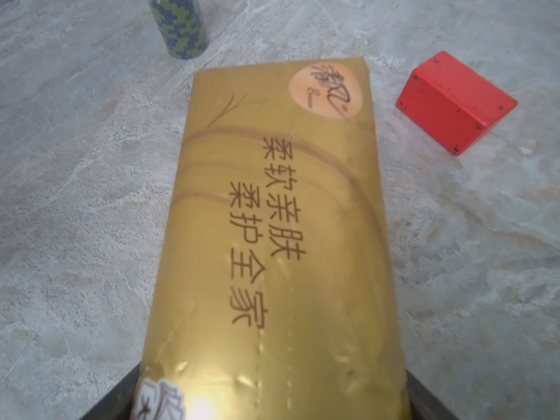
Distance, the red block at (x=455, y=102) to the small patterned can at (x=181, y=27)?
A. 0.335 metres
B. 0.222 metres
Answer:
B. 0.222 metres
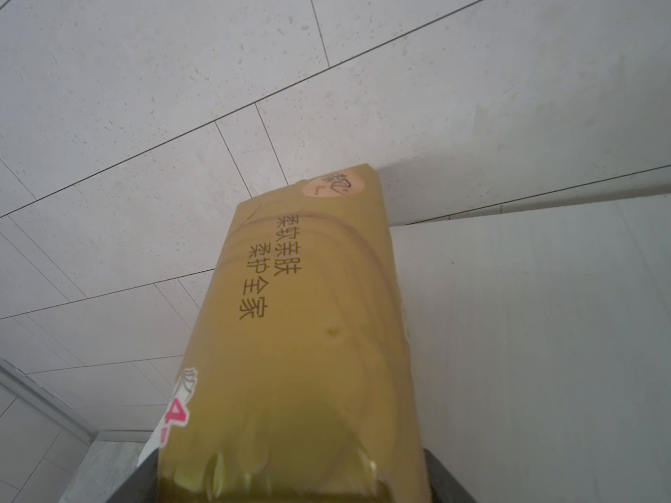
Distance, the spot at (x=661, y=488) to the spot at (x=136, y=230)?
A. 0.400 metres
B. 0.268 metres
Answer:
A. 0.400 metres
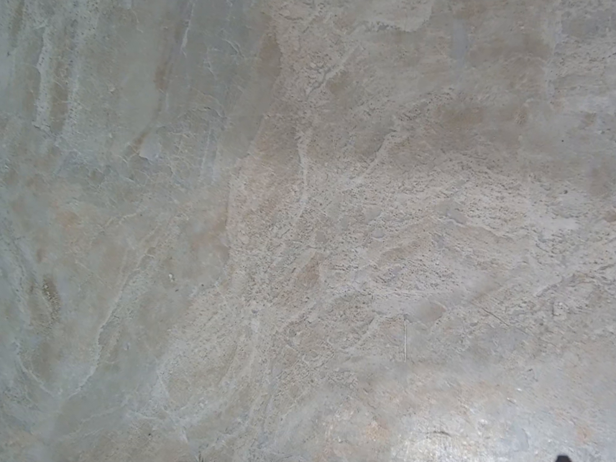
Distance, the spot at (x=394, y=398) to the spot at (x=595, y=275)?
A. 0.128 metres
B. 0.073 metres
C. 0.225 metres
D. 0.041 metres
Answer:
A. 0.128 metres
